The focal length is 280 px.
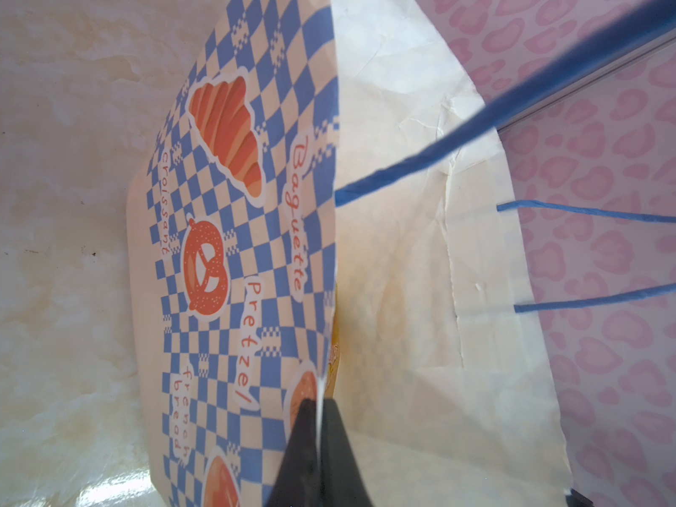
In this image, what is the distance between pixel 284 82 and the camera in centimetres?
9.2

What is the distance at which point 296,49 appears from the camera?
8.7 centimetres

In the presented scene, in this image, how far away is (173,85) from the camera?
1.074ft

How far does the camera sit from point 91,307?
24.9cm

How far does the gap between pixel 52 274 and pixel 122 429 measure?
147 mm

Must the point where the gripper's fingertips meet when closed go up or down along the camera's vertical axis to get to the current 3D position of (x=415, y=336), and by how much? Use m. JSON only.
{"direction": "down", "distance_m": 0.029}

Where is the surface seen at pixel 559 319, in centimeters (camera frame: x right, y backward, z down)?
(52.9, -72.4, 14.9)

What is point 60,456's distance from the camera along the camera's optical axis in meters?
0.221

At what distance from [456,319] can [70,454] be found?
1.166ft

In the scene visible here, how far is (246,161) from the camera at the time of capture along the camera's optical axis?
0.380ft

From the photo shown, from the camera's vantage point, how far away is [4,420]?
0.206 meters

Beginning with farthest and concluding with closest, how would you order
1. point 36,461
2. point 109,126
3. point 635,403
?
point 635,403, point 109,126, point 36,461

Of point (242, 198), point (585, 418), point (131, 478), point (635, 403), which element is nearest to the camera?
point (242, 198)

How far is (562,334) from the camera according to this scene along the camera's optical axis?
2.349 ft

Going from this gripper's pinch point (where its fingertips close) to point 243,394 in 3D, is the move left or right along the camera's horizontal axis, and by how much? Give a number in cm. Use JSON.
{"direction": "left", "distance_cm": 3.4}

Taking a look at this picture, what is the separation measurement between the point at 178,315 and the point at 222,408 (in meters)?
0.069

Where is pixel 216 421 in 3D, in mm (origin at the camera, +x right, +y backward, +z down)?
(-62, -139, 79)

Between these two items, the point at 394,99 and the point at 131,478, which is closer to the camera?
the point at 394,99

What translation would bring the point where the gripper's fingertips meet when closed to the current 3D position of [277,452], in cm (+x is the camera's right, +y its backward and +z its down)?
(-1.5, -1.1, 1.9)

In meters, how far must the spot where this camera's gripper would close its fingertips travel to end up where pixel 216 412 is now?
0.074

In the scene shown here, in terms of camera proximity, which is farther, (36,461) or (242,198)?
(36,461)

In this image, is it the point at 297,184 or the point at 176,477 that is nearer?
the point at 297,184

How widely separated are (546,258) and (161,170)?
86.1 centimetres

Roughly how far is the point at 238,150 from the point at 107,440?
28.7 cm

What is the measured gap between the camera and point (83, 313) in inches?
9.64

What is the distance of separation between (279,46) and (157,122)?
29.7cm

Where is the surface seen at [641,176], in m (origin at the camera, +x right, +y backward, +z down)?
(0.622, -0.632, -0.148)
